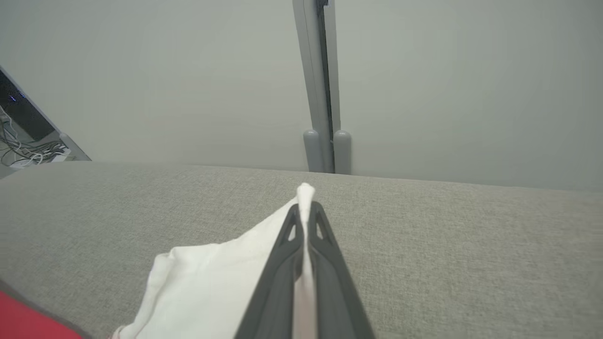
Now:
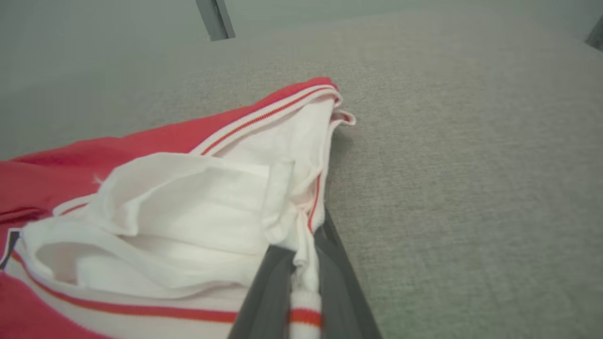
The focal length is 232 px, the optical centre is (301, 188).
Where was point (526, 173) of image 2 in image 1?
out of view
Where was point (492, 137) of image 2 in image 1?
out of view
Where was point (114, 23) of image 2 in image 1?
[225, 96]
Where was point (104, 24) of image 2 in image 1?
[215, 95]
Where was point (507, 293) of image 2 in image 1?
out of view
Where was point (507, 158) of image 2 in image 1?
out of view
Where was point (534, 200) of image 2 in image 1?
out of view
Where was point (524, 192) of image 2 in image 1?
out of view
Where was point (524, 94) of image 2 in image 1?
out of view
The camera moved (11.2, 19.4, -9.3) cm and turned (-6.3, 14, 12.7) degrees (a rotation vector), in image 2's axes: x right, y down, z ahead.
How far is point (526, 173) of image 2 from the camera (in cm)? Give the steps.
Match in image 1: out of view, so can't triangulate
Estimated depth ≈ 11.2 cm
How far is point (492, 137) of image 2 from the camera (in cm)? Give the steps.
Match in image 1: out of view, so can't triangulate
Estimated depth ≈ 12.8 cm
